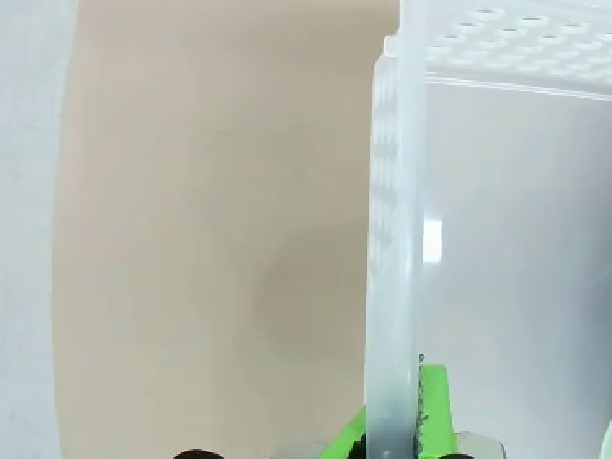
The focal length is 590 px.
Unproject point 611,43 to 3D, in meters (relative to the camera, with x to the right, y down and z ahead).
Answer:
(0.094, -0.060, 0.162)

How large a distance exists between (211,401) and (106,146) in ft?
0.440

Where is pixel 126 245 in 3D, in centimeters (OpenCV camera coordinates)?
(-8.8, 0.7, 27.9)

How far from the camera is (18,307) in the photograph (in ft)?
4.141

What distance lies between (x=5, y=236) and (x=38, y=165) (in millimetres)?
186

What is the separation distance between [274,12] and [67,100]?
0.367 feet

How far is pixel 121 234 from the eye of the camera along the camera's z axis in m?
0.279

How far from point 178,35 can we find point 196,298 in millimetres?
122

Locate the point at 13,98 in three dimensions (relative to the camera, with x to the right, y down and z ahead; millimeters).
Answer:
(-656, -288, 1190)

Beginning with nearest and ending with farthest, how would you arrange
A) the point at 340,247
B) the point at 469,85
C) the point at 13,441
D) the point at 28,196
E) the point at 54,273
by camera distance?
the point at 469,85
the point at 340,247
the point at 54,273
the point at 28,196
the point at 13,441

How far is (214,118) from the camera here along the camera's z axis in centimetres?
26.3

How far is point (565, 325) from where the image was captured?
0.771ft

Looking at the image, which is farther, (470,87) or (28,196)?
(28,196)

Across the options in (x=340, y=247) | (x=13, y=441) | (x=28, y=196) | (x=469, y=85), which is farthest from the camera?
(x=13, y=441)

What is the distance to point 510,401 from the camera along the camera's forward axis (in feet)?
0.793

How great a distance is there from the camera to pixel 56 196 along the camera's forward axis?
0.282 metres

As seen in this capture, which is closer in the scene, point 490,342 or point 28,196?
point 490,342

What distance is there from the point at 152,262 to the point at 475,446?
0.641 ft

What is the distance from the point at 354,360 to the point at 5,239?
3.956 feet

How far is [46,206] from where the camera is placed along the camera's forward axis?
1210mm

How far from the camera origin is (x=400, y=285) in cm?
13.6

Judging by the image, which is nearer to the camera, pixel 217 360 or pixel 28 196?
pixel 217 360

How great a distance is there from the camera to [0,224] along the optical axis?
1.238 meters
